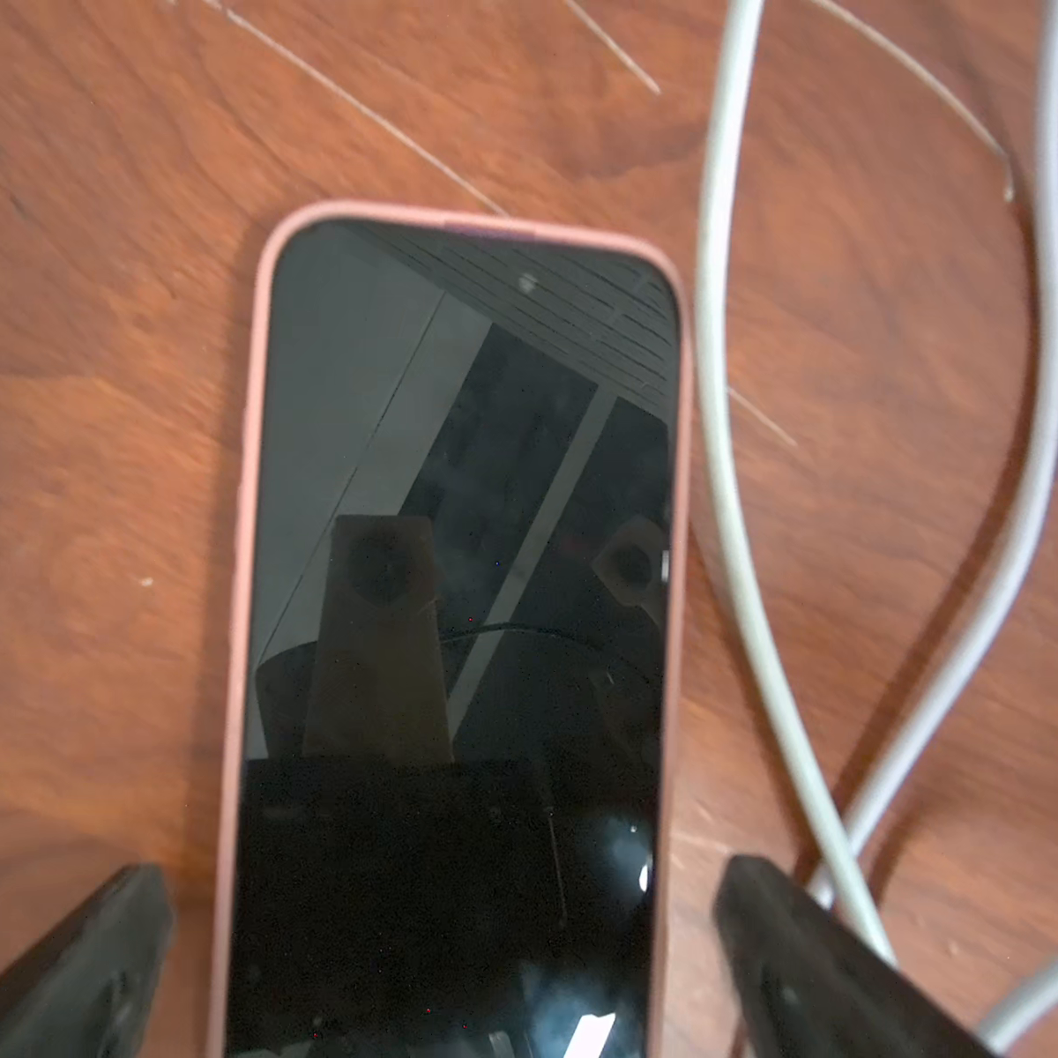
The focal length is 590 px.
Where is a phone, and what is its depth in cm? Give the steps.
Pixel: (458, 596)
Edges: (230, 627), (672, 648)
Apparent span = √((672 - 230)² + (648 - 627)²) = 442 px
Physical span ≈ 8.1 cm
Distance from the camera = focal length · physical span / apparent span = 590 · 8.1 / 442 = 10.8 cm
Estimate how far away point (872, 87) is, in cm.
12.5
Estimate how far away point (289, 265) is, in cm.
10.7
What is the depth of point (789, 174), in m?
0.122
